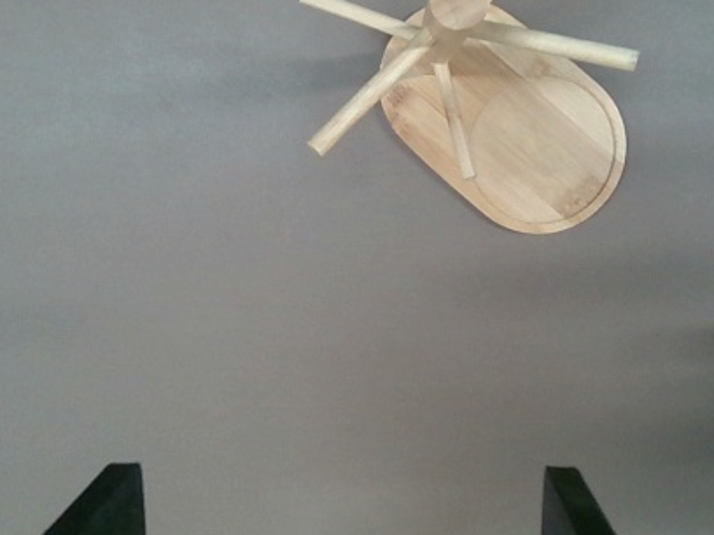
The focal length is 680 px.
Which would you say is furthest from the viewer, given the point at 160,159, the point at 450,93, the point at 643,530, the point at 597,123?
the point at 643,530

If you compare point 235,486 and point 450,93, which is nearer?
point 450,93

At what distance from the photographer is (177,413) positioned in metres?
0.622

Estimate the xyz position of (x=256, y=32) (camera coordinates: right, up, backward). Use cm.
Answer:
(-8.1, 19.1, -54.8)

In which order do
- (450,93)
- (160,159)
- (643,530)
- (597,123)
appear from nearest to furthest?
(450,93), (597,123), (160,159), (643,530)

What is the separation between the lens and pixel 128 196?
0.583m

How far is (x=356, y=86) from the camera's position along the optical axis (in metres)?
0.552

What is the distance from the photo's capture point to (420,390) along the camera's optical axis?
603mm

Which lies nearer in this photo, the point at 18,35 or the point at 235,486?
the point at 18,35

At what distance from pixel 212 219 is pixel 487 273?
0.783 ft

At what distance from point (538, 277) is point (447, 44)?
30.4 centimetres

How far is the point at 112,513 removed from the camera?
0.139 metres

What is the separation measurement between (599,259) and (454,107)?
22.7 centimetres

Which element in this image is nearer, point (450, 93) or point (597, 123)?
point (450, 93)

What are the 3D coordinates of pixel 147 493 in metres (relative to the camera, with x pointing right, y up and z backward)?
(-0.193, -0.210, -0.640)

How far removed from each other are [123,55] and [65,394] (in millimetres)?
305

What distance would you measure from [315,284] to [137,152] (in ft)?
0.611

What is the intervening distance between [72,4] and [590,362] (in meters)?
0.529

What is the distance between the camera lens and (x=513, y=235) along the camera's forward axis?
0.569 m

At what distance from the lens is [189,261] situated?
59.2cm

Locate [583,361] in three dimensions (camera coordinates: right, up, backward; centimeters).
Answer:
(19.9, -8.2, -58.8)

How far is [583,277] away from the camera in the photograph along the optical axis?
0.573m

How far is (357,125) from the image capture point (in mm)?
559
